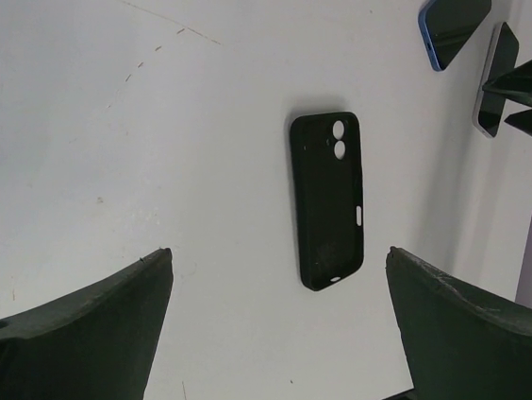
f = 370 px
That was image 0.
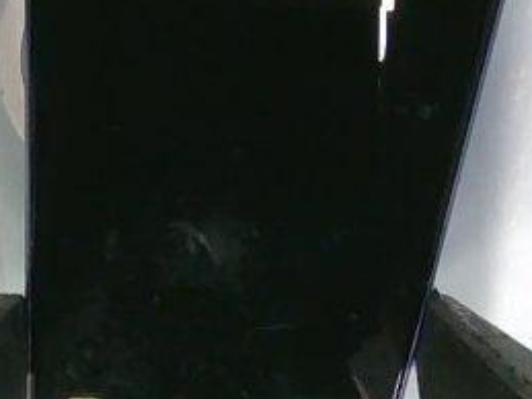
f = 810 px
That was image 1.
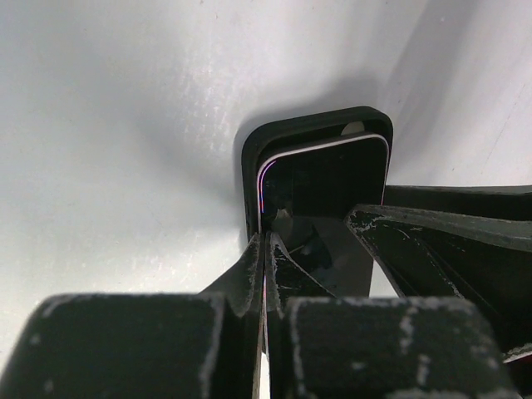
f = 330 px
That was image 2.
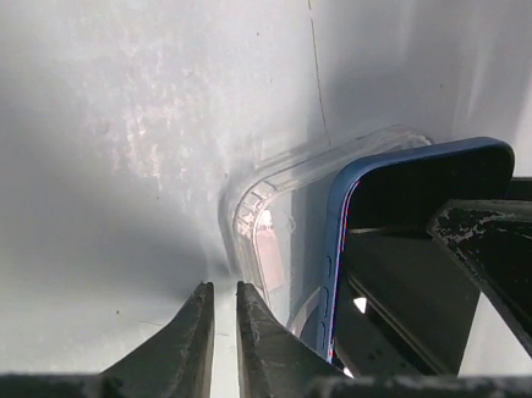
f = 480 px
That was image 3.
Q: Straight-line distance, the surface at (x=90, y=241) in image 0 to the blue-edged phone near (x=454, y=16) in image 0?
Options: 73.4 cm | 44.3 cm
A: 44.3 cm
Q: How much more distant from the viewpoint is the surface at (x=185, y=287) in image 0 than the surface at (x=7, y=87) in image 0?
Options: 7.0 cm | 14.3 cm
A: 7.0 cm
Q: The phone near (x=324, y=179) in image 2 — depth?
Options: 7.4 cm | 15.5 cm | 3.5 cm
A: 15.5 cm
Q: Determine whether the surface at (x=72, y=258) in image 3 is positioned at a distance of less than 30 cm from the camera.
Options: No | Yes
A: Yes
